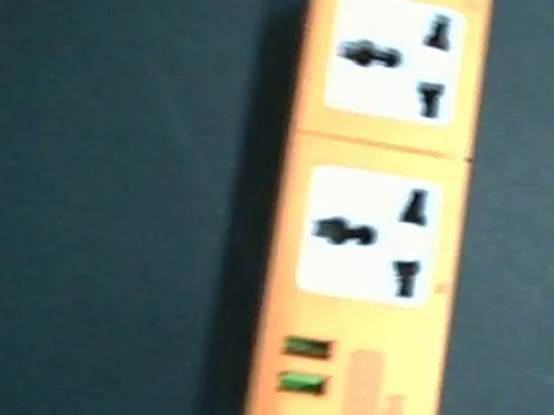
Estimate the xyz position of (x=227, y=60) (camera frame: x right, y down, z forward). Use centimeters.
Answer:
(-1.5, -4.6, 23.1)

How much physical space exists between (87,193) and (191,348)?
5.7 centimetres

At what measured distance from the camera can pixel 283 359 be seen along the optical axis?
0.191m

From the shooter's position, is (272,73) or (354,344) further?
(272,73)

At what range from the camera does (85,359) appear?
0.717ft

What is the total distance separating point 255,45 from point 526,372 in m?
0.133

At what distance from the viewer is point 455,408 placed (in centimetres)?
22.2

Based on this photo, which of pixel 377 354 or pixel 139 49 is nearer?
pixel 377 354

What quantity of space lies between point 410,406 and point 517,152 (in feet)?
0.300

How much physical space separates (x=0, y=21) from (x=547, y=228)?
183mm

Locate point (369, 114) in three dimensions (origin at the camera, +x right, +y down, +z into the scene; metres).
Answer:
(0.025, -0.025, 0.200)

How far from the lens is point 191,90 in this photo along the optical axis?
230mm

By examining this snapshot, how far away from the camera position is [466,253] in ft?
0.748

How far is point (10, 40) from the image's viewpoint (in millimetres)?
229

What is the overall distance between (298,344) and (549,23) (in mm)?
136

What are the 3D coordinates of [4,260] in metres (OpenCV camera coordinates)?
(-0.081, 0.016, 0.221)

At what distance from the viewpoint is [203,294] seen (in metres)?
0.222

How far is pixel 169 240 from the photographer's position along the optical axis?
0.734 ft

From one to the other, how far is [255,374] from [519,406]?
0.088 meters

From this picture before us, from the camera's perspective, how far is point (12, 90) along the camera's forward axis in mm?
227

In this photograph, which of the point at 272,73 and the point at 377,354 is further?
the point at 272,73
